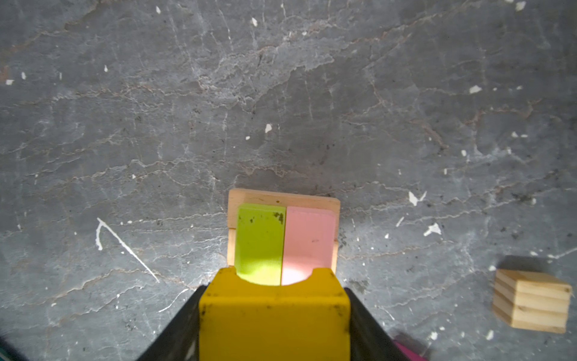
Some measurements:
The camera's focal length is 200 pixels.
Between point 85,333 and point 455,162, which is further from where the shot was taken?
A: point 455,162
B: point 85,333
B
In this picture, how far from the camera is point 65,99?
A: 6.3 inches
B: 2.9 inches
A
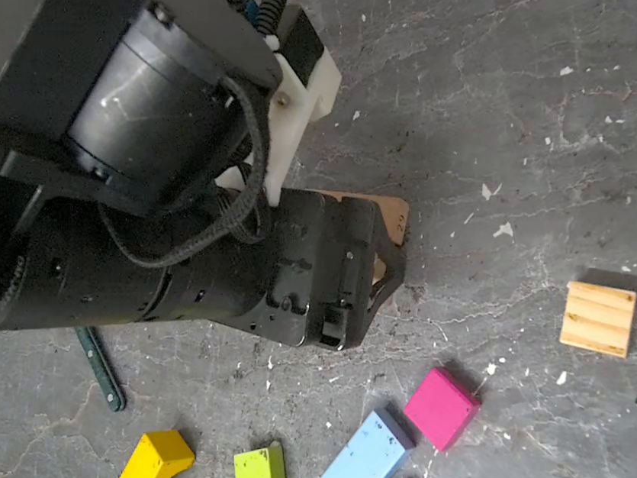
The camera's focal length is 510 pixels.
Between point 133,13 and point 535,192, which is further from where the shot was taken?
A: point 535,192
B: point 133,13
A
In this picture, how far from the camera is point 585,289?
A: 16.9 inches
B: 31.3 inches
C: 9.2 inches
C
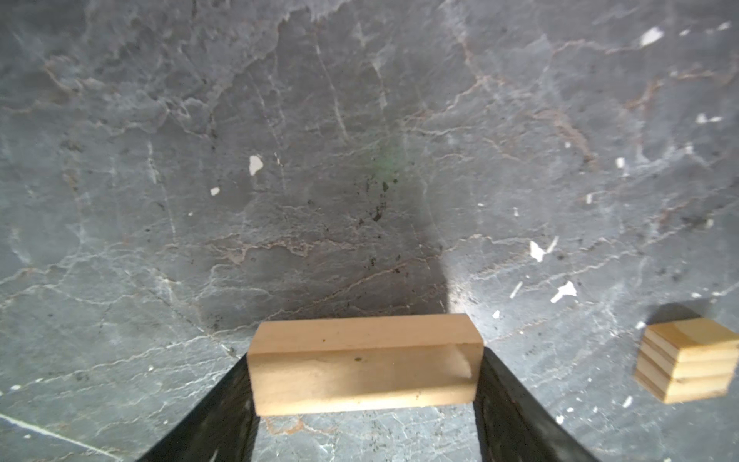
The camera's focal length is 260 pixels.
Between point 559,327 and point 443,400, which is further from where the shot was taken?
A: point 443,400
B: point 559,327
B
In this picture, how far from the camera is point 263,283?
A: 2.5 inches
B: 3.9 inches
B
